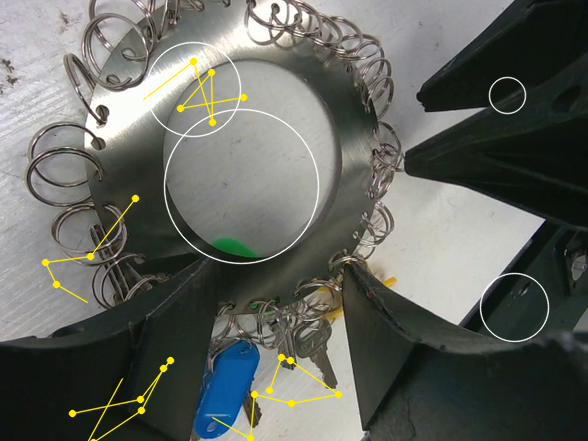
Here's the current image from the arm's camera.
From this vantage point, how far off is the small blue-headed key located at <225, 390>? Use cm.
Roughly 17.0 cm.
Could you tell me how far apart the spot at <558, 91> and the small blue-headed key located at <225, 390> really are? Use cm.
Looks like 17.6 cm.
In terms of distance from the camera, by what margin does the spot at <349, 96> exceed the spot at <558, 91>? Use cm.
It's 7.6 cm farther away.
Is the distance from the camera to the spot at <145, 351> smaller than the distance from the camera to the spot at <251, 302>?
yes
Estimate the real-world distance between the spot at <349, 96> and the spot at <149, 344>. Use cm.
About 15.3 cm, straight-line.
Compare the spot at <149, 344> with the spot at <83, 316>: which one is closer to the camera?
The spot at <149, 344> is nearer.
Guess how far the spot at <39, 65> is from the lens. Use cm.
Around 11.8 cm.
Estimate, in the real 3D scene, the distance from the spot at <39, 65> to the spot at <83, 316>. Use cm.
Around 9.0 cm.
